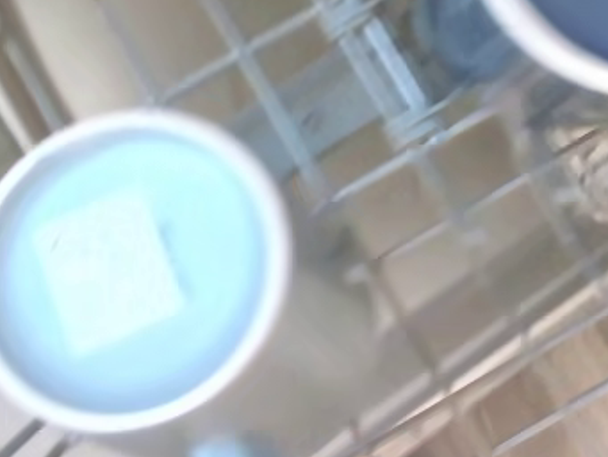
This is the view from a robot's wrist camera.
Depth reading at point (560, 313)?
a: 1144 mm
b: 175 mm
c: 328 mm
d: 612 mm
d
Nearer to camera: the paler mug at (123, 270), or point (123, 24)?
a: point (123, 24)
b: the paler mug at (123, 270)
b
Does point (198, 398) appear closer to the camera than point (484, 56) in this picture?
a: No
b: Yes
b
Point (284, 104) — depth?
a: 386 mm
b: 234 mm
a
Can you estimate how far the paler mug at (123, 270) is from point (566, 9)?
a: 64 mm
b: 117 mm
b
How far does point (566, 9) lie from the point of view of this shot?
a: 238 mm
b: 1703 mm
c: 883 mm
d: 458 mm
a
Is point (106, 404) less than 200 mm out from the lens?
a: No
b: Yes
a
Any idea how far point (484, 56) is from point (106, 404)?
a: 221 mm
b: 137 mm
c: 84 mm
b
